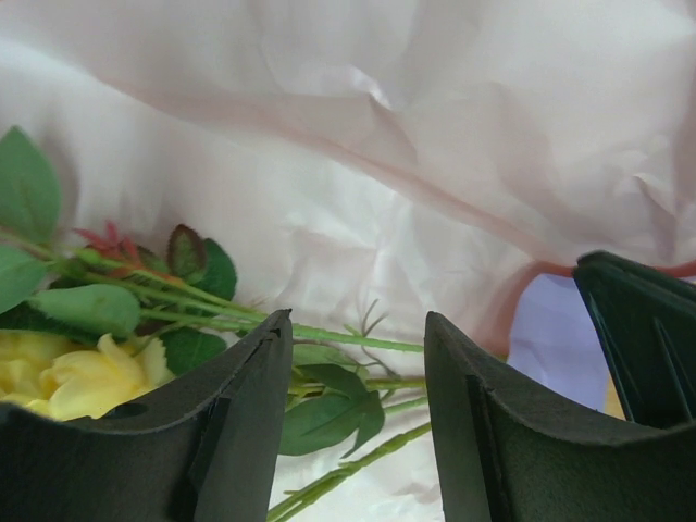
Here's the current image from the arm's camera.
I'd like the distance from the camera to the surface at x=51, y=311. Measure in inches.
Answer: about 6.9 in
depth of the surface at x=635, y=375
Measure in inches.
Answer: about 8.0 in
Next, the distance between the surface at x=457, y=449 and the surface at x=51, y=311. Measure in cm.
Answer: about 15.6 cm
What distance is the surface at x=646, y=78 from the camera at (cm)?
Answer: about 18.4 cm
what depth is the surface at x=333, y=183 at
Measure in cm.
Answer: about 27.9 cm
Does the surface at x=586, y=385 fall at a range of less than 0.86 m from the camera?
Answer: yes
